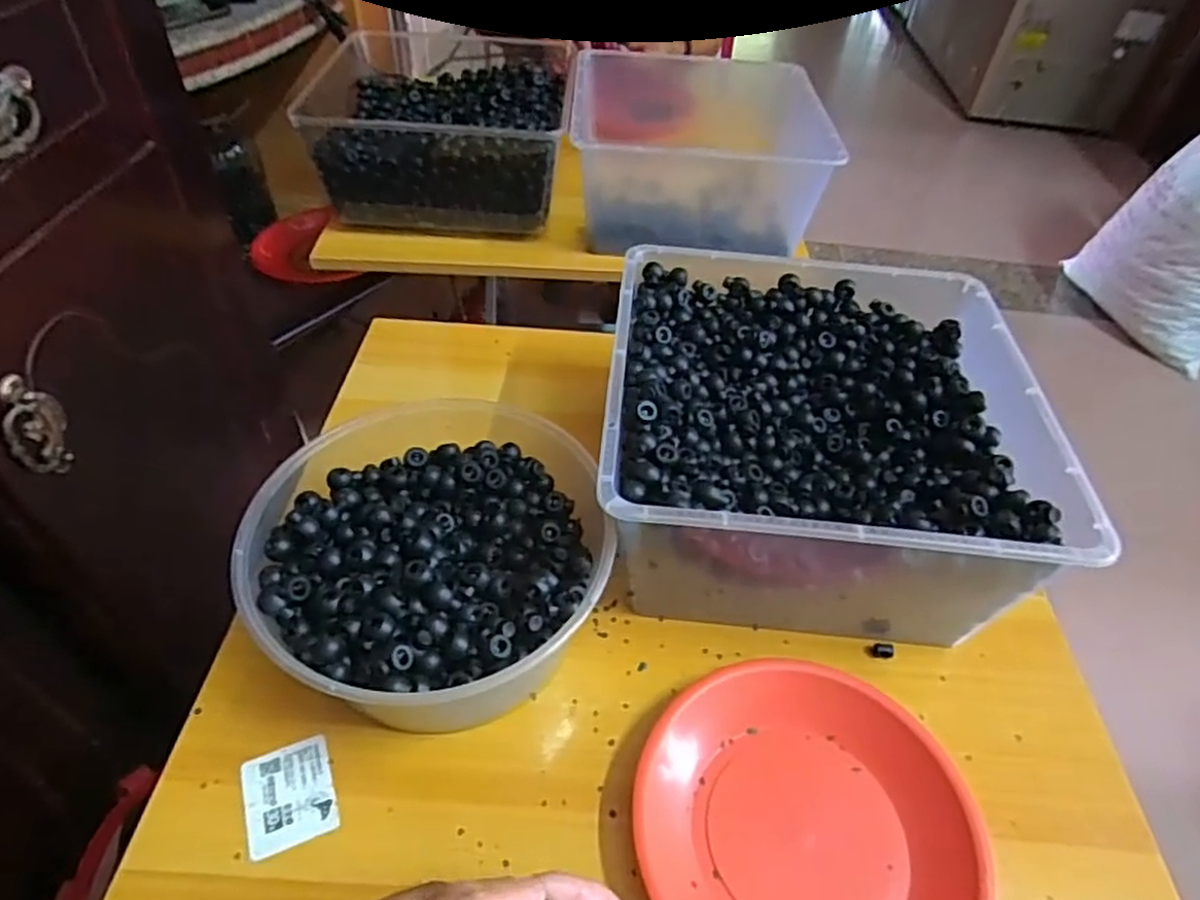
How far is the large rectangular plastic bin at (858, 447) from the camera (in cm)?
54.9
